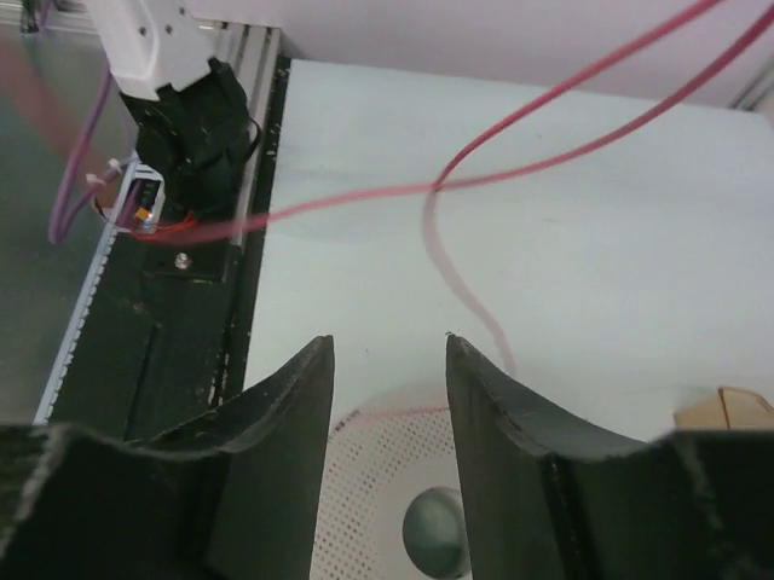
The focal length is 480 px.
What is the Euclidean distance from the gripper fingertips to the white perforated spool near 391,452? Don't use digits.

Twenty centimetres

